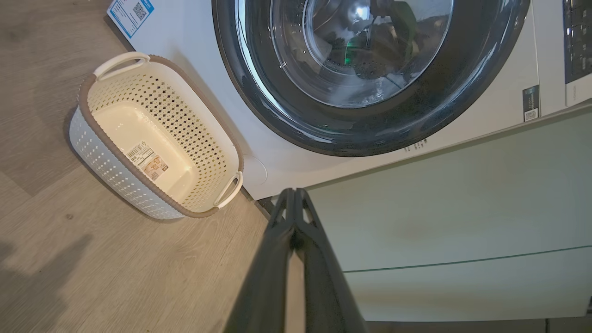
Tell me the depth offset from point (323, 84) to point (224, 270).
Looks like 4.5 in.

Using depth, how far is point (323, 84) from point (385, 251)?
Approximately 21.5 in.

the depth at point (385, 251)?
About 27.6 in.

